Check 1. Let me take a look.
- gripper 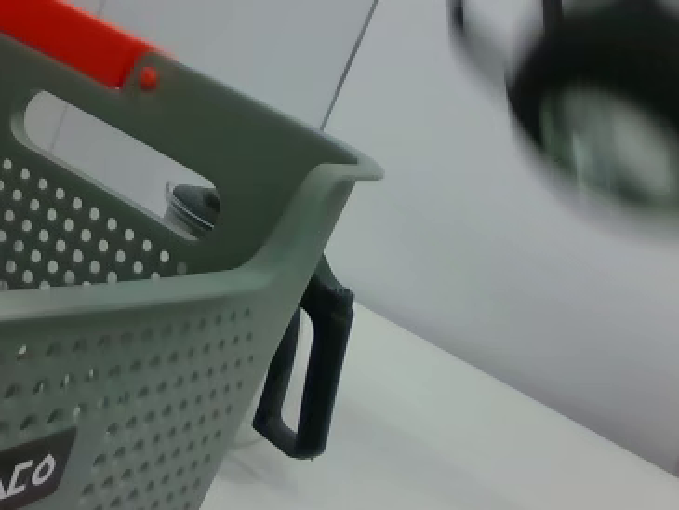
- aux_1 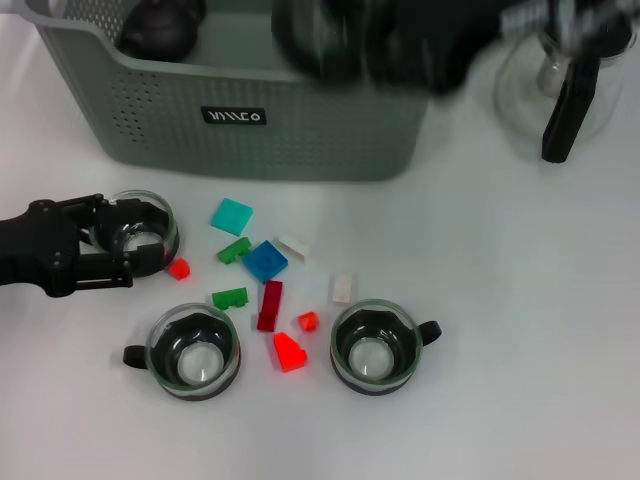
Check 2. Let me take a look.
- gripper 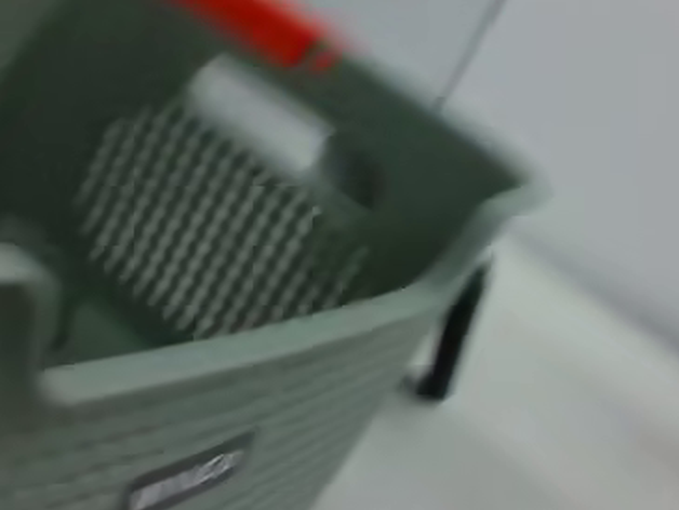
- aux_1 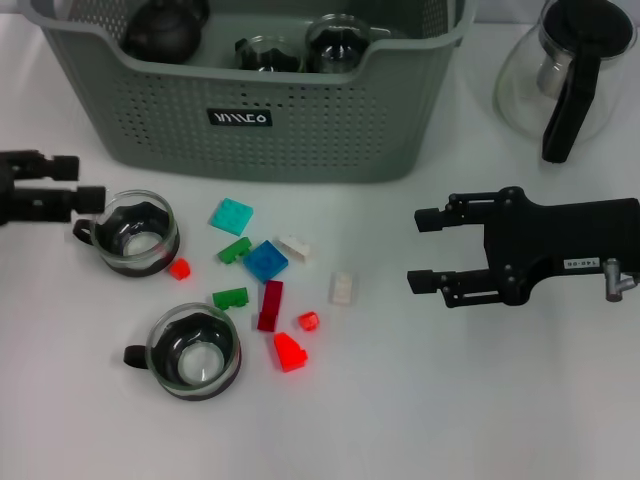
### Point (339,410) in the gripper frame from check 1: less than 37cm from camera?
no

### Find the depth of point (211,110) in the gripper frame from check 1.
Close to 45.0cm.

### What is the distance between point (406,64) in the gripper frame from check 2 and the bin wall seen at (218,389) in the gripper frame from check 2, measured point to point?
Approximately 71.0cm.

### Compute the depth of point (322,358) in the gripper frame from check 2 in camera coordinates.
34.8cm from the camera.

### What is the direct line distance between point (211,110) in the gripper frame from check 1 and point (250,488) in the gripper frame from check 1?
They're about 21.0cm apart.

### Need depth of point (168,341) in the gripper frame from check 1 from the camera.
Roughly 32.0cm.

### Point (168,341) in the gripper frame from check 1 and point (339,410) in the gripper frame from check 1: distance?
About 41.4cm apart.

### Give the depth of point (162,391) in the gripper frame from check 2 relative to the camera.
Around 27.5cm.

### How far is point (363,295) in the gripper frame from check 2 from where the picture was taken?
Around 49.1cm.

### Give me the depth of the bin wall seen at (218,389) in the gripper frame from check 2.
The camera is 30.0cm from the bin wall seen at (218,389) in the gripper frame from check 2.

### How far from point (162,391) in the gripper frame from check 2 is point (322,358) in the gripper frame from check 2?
Roughly 8.2cm in a straight line.

